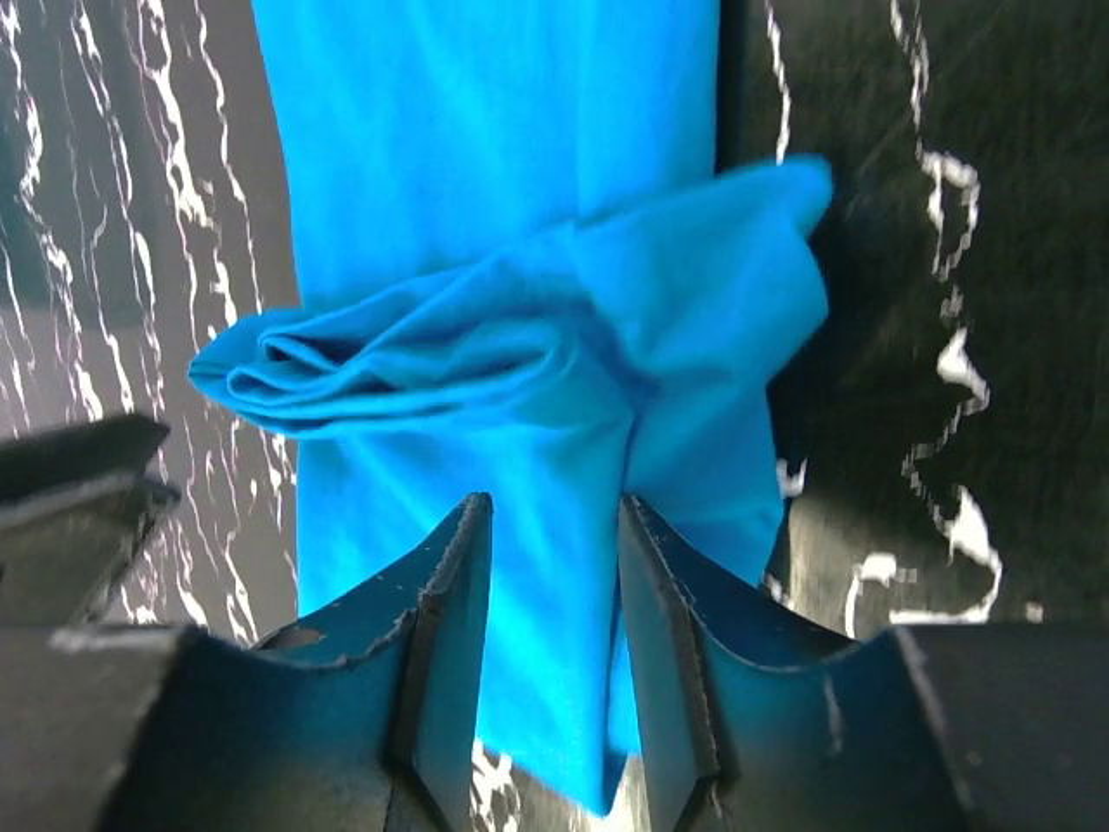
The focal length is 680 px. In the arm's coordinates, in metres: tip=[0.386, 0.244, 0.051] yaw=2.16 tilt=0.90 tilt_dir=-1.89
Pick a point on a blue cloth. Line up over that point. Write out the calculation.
Blue cloth: at (548, 319)
Going straight down, the gripper lands at: (573, 503)
Gap right in the image ~ -0.007 m
Gap up in the image ~ 0.041 m
Image right, in the arm's axes = (cos(yaw), sin(yaw)) = (cos(2.16), sin(2.16)) = (-0.556, 0.831)
Image up, in the arm's axes = (-sin(yaw), cos(yaw)) = (-0.831, -0.556)
Move = gap right * image right + gap up * image up = -0.007 * (-0.556, 0.831) + 0.041 * (-0.831, -0.556) = (-0.030, -0.029) m
Goal = tip + move = (0.386, 0.244) + (-0.030, -0.029) = (0.356, 0.215) m
Length of the move = sqrt((-0.030)**2 + (-0.029)**2) = 0.042 m
Lined up already (within 0.02 m)? 0.042 >= 0.02, so no
